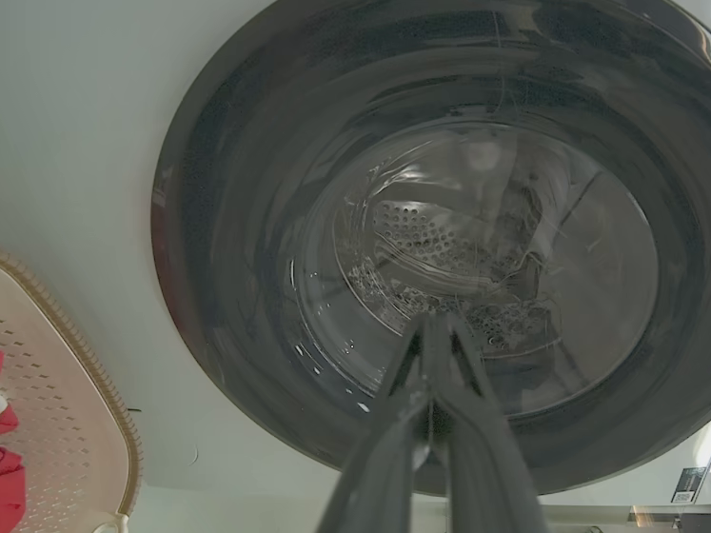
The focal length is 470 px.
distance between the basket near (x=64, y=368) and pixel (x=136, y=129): 0.212 m
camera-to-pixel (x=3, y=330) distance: 0.386 m
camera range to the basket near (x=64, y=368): 0.413 m
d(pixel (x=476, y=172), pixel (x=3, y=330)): 0.380 m
